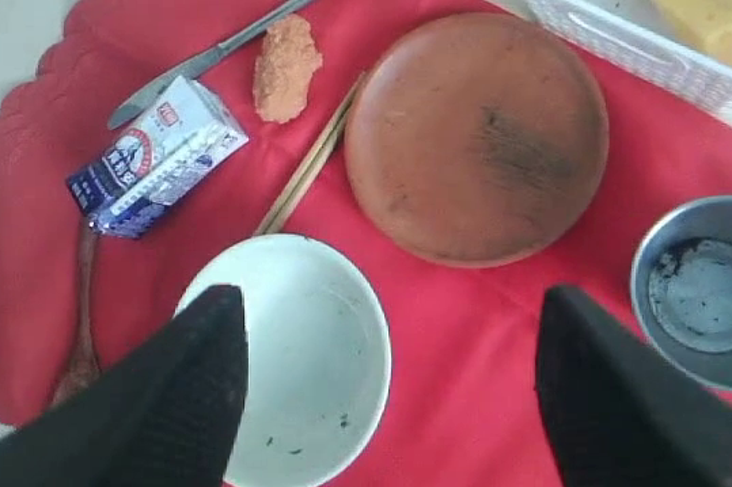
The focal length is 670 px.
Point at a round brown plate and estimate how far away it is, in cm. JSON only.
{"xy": [476, 136], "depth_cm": 38.5}
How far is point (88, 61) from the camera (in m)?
0.494
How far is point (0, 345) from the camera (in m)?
0.453
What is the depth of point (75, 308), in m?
0.447
